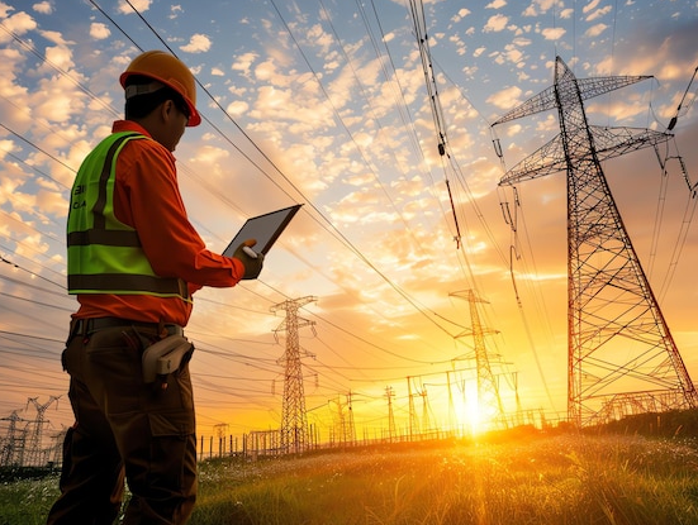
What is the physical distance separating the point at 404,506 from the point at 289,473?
8.16 metres

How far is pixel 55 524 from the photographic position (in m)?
1.69

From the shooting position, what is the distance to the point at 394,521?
9.36 feet

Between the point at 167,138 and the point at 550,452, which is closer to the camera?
the point at 167,138

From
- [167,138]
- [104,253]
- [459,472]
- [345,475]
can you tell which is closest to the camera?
[104,253]

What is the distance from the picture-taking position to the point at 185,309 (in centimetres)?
187

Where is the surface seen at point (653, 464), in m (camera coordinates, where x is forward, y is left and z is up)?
(5.58, -4.09, -2.73)

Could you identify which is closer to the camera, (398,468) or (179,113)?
(179,113)

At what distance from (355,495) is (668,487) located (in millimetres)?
3232

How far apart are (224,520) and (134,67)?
4.31m

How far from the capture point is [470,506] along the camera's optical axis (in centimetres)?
299

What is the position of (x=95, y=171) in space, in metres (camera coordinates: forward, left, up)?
(1.83, 1.05, 0.38)

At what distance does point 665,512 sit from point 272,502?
3.73m

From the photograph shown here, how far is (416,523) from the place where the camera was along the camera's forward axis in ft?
9.02

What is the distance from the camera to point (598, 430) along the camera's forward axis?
65.9ft

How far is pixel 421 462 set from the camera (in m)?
10.1

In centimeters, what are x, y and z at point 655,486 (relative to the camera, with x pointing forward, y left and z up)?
(334, -247, -181)

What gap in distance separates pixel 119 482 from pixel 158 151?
1420 mm

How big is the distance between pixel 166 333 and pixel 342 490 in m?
5.09

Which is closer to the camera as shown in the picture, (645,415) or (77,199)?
(77,199)

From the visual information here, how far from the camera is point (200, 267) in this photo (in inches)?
68.1

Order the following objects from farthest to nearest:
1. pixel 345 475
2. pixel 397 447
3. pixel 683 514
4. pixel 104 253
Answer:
pixel 397 447, pixel 345 475, pixel 683 514, pixel 104 253

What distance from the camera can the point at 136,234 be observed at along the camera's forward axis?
5.77 feet
